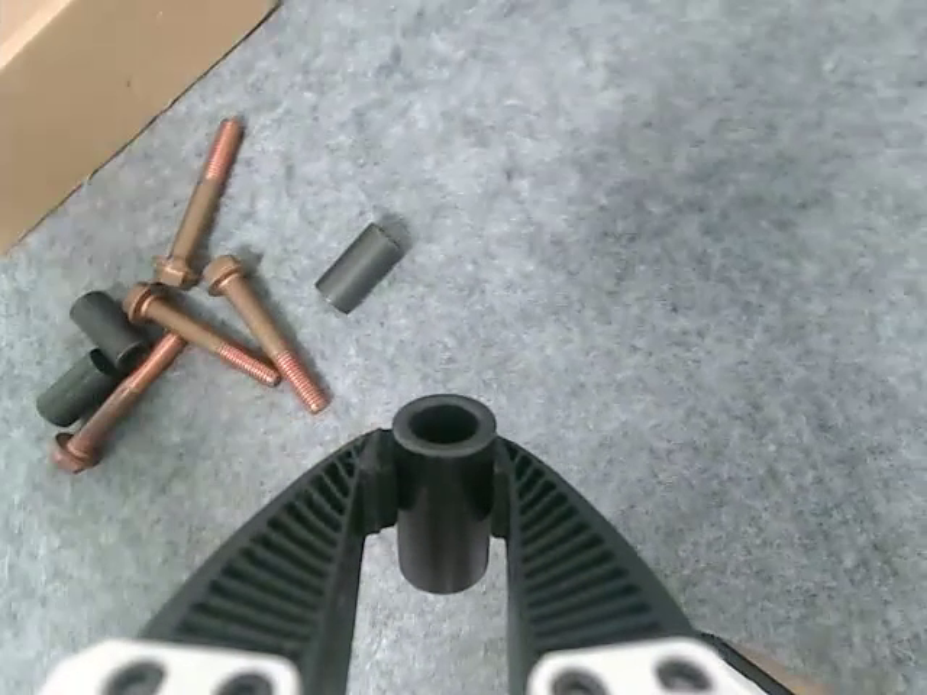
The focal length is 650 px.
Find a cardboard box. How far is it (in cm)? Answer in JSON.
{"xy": [91, 68], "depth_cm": 25.0}
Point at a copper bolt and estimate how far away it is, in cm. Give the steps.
Pixel: (223, 274)
Opposite edges: (214, 261), (313, 412)
Span in pixels = sqrt((313 - 214)**2 + (412 - 261)**2) = 181 px
True span ~ 7.4 cm
Distance from the camera = focal length * true span / span in pixels = 650 * 7.4 / 181 = 26.6 cm
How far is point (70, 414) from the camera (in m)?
0.280
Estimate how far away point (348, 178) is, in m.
0.273
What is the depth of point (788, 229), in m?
0.236
